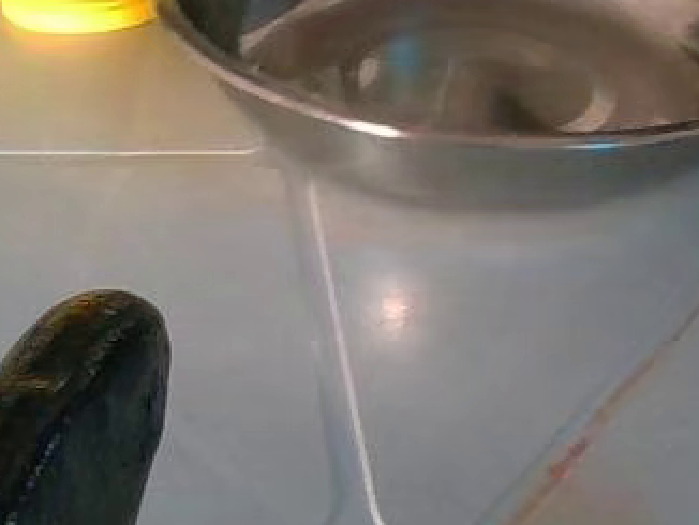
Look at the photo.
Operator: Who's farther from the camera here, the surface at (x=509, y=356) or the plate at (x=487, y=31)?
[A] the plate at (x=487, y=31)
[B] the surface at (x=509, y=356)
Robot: [A]
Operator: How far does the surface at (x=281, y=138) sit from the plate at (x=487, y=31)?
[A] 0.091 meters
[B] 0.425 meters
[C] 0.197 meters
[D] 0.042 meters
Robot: [A]
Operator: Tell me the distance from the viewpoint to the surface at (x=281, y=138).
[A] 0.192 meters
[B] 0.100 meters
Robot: [A]
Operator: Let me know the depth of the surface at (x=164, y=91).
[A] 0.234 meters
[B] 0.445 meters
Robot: [A]
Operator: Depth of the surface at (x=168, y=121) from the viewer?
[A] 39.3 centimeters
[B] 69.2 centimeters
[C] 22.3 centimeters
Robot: [C]
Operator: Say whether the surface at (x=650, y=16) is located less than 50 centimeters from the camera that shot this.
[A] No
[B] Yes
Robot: [B]
